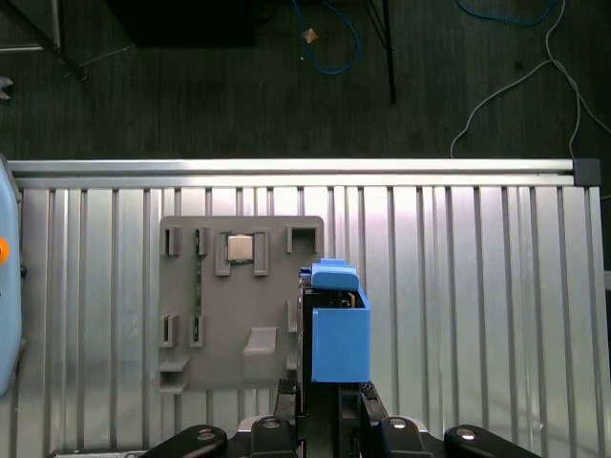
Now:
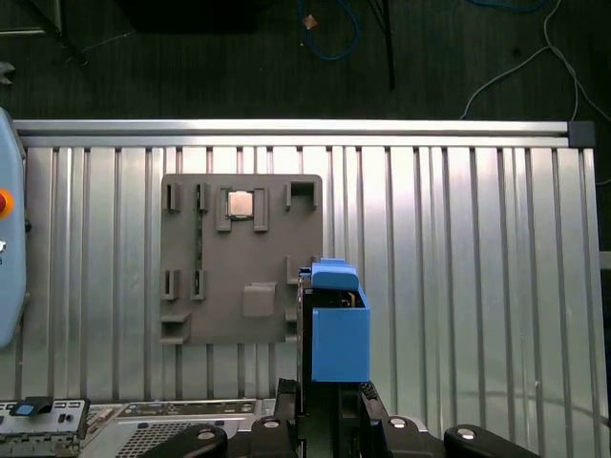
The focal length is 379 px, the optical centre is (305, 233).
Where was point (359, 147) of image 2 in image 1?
[361, 187]
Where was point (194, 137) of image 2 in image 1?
[193, 178]
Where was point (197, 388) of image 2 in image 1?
hidden
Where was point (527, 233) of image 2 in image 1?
[532, 273]
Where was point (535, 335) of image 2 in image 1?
[539, 378]
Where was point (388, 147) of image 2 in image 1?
[390, 187]
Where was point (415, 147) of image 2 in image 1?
[418, 187]
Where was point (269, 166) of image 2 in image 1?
[270, 208]
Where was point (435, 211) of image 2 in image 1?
[439, 254]
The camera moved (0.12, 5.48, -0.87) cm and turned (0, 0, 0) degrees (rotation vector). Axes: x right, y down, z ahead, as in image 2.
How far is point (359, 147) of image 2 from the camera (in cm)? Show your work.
In image 1: (361, 187)
Lens distortion: small
Without the rotation = (361, 187) rotated by (0, 0, 0) degrees = (361, 187)
Shift in y = 187 - 147 = 40 px
Pixels from centre = 187 - 233 = -46 px
Depth = (focal length * move down - pixels from centre * move ahead) / shift = (379 * 5.48 - (-46) * (-0.87)) / 40 = (2076.92 - 40.02) / 40 = 2036.9 / 40 = 50.9 cm
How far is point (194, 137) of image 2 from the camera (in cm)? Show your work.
In image 1: (193, 178)
Lens distortion: small
Without the rotation = (193, 178) rotated by (0, 0, 0) degrees = (193, 178)
Shift in y = 178 - 137 = 41 px
Pixels from centre = 178 - 233 = -55 px
Depth = (focal length * move down - pixels from centre * move ahead) / shift = (379 * 5.48 - (-55) * (-0.87)) / 41 = (2076.92 - 47.85) / 41 = 2029.07 / 41 = 49.5 cm
